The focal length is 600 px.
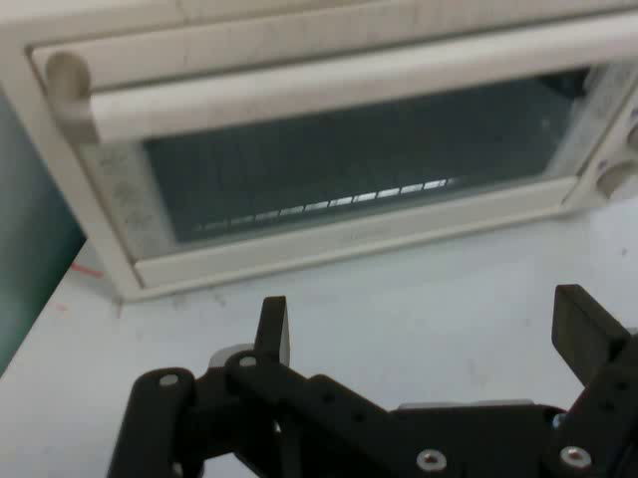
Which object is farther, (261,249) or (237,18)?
(261,249)

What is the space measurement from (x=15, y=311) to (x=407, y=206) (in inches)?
13.91

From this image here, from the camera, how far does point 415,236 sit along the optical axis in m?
0.555

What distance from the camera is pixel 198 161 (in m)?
0.408

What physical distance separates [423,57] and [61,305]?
391mm

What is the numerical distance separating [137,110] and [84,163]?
0.106 metres

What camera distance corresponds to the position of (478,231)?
59.1cm

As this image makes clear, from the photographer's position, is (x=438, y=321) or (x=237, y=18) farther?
(x=438, y=321)

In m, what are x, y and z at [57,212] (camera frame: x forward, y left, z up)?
(0.568, 0.245, 0.024)

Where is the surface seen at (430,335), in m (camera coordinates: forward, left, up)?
(0.527, -0.096, -0.085)

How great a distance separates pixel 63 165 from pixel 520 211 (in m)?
0.401

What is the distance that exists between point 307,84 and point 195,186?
0.166 metres

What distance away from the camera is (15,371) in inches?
19.51

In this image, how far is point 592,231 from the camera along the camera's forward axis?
597 mm

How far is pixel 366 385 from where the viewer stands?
49.8cm

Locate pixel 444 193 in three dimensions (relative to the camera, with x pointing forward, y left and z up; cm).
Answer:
(54.1, -11.2, 4.0)

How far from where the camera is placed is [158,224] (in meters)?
0.441

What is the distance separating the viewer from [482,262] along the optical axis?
57.2 cm

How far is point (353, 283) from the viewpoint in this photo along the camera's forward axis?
553mm

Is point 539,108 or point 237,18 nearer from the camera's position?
point 237,18

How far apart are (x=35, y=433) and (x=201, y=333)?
14.5 cm
